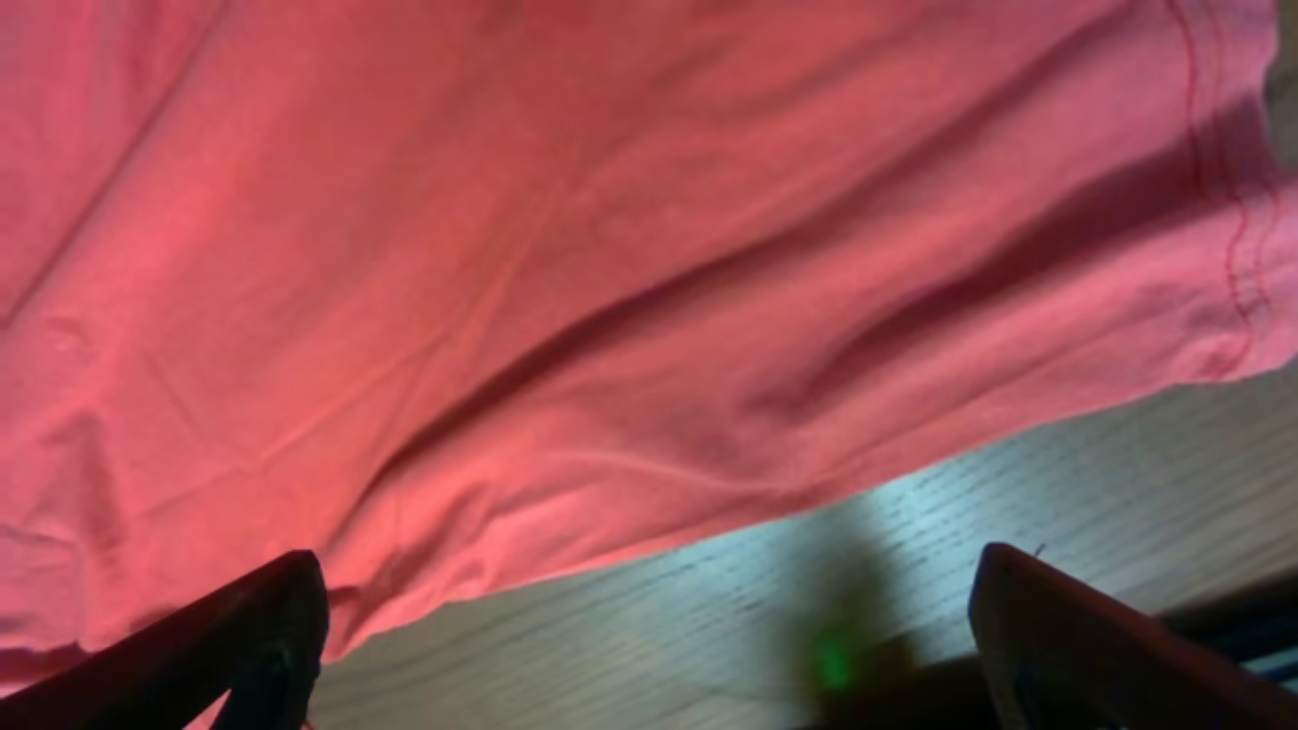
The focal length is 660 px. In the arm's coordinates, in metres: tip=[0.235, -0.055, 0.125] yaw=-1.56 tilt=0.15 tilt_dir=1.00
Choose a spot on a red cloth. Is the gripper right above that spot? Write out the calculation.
Red cloth: at (512, 286)
Where the gripper would land: (697, 328)
Offset right in the picture ≈ -0.065 m
Offset up in the picture ≈ 0.013 m
Picture right, in the arm's axes = (cos(yaw), sin(yaw)) = (cos(-1.56), sin(-1.56)) = (0.011, -1.000)
Picture up, in the arm's axes = (-sin(yaw), cos(yaw)) = (1.000, 0.011)
Move = offset right × picture right + offset up × picture up = -0.065 × (0.011, -1.000) + 0.013 × (1.000, 0.011) = (0.012, 0.065) m
New position = tip + move = (0.235, -0.055) + (0.012, 0.065) = (0.247, 0.010) m
Length of the move = √(0.012² + 0.065²) = 0.066 m
Lined up (within 0.02 m)? 0.066 ≥ 0.02, so no
